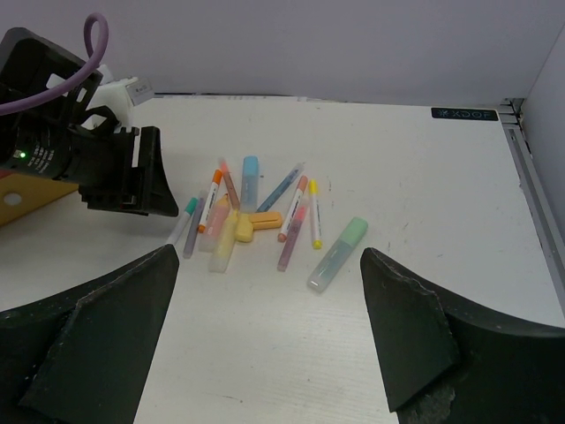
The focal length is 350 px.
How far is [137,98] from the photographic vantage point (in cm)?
39.6

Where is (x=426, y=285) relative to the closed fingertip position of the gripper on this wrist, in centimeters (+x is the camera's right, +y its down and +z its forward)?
(4.8, 0.3, -4.9)

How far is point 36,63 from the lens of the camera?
10.93 inches

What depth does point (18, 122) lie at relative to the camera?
0.284 m

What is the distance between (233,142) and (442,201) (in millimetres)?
361

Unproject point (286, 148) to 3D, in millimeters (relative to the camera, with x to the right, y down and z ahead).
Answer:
(6, -118, 597)

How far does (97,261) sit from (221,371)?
0.815 ft

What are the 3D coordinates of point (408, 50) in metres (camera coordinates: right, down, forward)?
(0.223, -0.296, 0.610)

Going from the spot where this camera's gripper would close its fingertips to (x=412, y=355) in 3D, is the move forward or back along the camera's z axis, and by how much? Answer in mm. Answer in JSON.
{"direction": "back", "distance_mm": 57}

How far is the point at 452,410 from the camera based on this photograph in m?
0.075

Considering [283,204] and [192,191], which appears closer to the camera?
[283,204]

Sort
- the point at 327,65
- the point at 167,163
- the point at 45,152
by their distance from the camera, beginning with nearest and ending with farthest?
1. the point at 45,152
2. the point at 167,163
3. the point at 327,65

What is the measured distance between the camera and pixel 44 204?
567mm

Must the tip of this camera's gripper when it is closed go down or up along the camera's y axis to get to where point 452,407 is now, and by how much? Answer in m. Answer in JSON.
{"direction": "down", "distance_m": 0.025}

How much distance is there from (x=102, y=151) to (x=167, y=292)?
27.9 centimetres

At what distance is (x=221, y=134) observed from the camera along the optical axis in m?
0.641

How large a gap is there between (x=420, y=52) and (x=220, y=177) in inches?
16.41

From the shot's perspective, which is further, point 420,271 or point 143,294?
point 420,271

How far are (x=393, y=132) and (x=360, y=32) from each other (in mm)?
187

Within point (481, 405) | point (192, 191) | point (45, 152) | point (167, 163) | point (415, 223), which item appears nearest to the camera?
point (481, 405)

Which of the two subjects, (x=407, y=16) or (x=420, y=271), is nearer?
(x=420, y=271)

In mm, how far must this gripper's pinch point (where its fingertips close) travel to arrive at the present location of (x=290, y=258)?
311

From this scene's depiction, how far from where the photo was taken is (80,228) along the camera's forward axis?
0.529 meters

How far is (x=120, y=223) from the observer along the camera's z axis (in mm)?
526

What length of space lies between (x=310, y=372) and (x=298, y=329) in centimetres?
4.9

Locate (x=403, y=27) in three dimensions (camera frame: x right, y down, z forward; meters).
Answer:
(0.206, -0.322, 0.583)

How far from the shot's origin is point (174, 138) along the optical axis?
64.9 cm
